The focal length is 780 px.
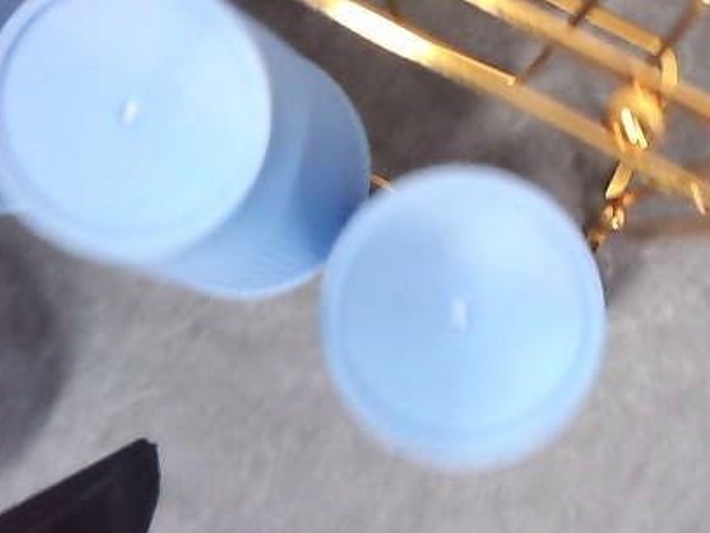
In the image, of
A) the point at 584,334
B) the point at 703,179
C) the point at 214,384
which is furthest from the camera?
the point at 214,384

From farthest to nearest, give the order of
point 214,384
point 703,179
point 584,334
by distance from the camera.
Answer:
point 214,384 > point 703,179 > point 584,334

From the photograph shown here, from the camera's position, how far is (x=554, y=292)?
0.148 metres

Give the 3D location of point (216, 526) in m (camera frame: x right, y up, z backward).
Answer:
(-0.054, -0.103, -0.316)

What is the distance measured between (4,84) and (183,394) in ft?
0.582

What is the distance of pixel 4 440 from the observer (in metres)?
0.329

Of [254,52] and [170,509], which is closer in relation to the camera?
[254,52]

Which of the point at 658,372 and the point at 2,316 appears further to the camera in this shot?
the point at 2,316

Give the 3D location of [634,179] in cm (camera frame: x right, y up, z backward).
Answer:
(10.3, 3.2, -28.0)

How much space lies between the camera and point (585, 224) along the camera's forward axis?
11.18 inches

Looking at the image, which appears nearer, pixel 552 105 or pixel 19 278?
pixel 552 105

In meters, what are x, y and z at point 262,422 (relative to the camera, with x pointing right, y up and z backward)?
(-0.035, -0.061, -0.311)

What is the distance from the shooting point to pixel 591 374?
0.484 ft

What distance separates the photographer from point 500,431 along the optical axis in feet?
0.493

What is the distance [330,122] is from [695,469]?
0.194m

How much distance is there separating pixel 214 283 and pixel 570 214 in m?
0.139

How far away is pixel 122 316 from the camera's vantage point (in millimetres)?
318

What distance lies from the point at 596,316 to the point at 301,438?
184 mm

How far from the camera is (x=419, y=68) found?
0.958 feet

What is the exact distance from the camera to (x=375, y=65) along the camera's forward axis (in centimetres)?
29.5

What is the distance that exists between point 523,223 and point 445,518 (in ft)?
0.607

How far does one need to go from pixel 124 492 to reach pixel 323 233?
10.5 cm

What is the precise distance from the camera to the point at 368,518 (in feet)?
1.003
